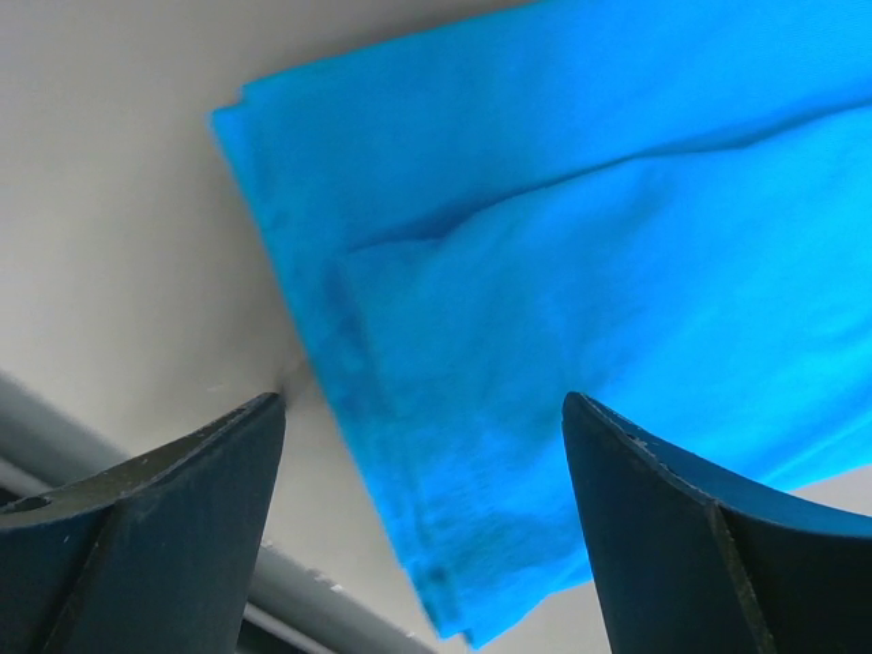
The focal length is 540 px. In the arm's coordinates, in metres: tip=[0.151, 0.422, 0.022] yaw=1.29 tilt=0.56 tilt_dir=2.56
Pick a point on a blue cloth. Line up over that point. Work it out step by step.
Blue cloth: at (572, 205)
Spot straight below the gripper: (422, 402)
Offset right in the picture ≈ 0.038 m
Offset up in the picture ≈ 0.055 m
Picture right, in the arm's axes = (cos(yaw), sin(yaw)) = (cos(1.29), sin(1.29)) = (0.277, 0.961)
Picture up, in the arm's axes = (-sin(yaw), cos(yaw)) = (-0.961, 0.277)
Move = offset right · picture right + offset up · picture up = 0.038 · (0.277, 0.961) + 0.055 · (-0.961, 0.277) = (-0.042, 0.052) m
New position = tip + move = (0.151, 0.422) + (-0.042, 0.052) = (0.109, 0.474) m
Length of the move = √((-0.042)² + 0.052²) = 0.067 m
Lined up to begin with (within 0.02 m)? 0.067 ≥ 0.02, so no
